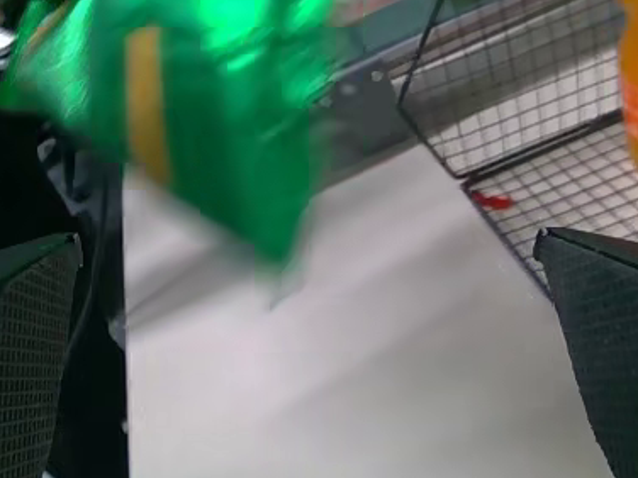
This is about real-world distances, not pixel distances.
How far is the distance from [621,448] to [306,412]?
0.27 metres

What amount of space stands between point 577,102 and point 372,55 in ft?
0.47

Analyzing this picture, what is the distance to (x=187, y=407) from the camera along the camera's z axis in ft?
1.23

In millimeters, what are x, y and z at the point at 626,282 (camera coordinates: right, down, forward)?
(37, 5, 85)

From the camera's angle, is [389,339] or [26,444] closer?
[26,444]

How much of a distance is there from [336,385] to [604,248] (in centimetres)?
27.1

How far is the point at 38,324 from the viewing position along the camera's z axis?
0.08 metres

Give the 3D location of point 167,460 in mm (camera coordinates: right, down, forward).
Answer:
(-80, 116, 348)

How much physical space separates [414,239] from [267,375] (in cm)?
12.4

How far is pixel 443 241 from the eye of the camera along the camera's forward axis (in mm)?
409

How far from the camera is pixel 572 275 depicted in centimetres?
9.8

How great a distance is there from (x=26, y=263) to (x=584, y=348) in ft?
0.24

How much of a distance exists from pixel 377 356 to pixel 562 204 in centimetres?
14.2

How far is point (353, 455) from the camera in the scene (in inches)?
12.33

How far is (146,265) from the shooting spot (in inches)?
20.17

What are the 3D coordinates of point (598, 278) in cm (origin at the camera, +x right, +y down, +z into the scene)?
(3.6, 0.5, 9.1)

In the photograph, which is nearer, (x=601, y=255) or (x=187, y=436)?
(x=601, y=255)

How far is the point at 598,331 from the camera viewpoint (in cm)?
9.1

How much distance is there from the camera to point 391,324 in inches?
14.56

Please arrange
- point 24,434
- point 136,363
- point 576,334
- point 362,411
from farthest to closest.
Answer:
point 136,363 > point 362,411 > point 576,334 > point 24,434

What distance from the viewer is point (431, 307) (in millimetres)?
370

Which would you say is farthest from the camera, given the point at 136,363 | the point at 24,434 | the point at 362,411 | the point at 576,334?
the point at 136,363

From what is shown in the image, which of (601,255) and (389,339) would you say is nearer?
(601,255)
